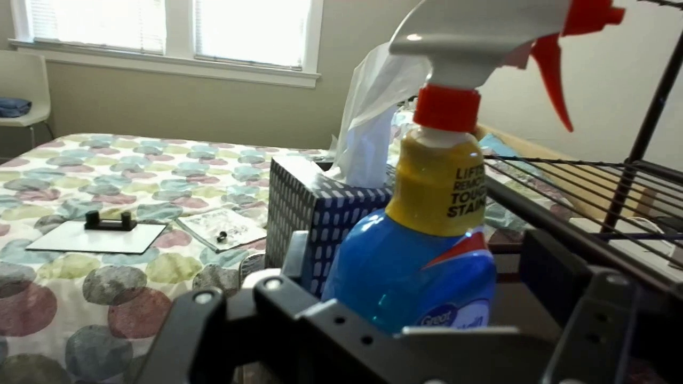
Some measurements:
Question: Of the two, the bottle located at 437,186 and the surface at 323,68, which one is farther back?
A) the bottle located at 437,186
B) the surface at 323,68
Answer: B) the surface at 323,68

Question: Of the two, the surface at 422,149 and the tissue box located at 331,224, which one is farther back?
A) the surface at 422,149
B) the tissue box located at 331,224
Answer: B) the tissue box located at 331,224

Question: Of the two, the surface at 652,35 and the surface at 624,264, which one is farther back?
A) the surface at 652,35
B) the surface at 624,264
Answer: A) the surface at 652,35

